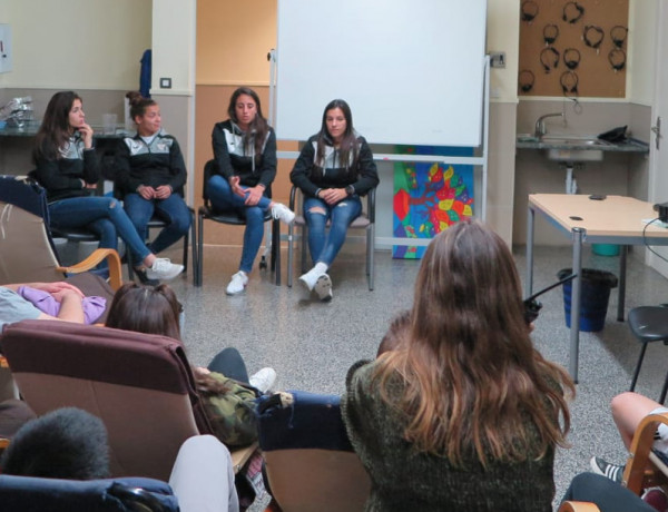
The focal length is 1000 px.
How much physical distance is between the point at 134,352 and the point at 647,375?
303cm

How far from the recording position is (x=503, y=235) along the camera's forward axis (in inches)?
292

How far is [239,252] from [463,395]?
18.3 feet

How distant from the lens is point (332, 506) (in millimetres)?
2273

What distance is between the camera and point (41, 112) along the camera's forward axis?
7.72 m

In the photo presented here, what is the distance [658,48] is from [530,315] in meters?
4.85

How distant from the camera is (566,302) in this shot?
17.5ft

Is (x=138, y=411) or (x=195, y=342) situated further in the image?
(x=195, y=342)

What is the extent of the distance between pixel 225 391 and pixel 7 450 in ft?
3.19

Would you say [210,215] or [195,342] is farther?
[210,215]

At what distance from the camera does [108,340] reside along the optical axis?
2.21 meters

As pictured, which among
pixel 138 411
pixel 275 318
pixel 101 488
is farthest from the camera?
pixel 275 318

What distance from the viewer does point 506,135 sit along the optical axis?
7.27m

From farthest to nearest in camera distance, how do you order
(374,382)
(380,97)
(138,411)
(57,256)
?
(380,97)
(57,256)
(138,411)
(374,382)

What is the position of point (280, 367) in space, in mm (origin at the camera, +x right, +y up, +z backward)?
(-246, -510, -4562)

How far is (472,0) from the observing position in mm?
6805

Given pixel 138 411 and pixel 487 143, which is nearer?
pixel 138 411

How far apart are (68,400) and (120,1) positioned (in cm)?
601

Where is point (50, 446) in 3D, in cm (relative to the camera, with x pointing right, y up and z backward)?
(-44, -30, -156)

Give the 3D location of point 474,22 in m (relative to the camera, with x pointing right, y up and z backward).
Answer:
(0.96, 1.59, -6.81)

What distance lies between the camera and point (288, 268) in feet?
20.4

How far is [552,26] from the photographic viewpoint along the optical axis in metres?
7.70

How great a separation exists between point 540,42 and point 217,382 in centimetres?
588
